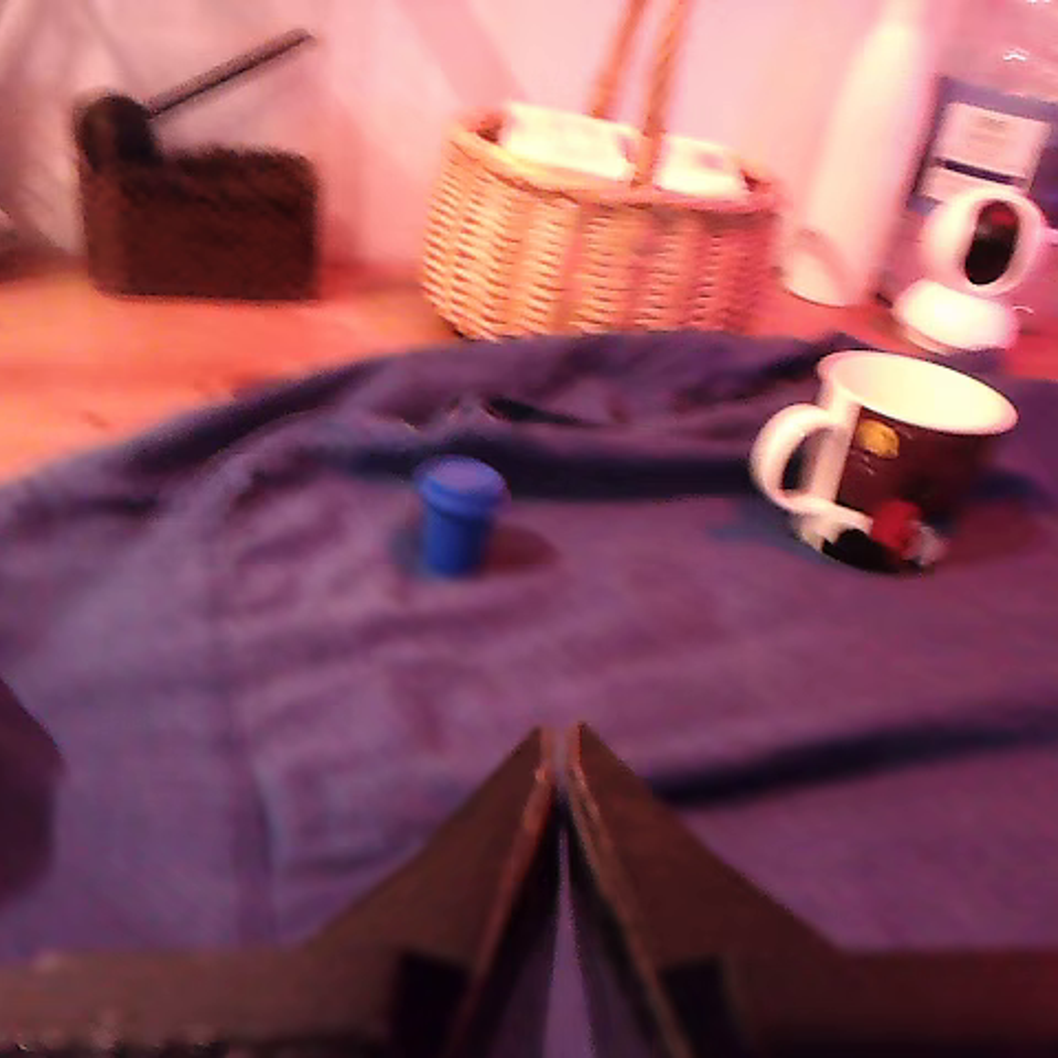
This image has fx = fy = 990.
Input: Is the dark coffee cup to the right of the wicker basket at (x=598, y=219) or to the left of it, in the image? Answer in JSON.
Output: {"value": "right"}
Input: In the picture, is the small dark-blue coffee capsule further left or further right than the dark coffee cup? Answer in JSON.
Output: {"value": "left"}
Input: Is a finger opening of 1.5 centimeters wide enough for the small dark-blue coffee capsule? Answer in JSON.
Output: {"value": false}
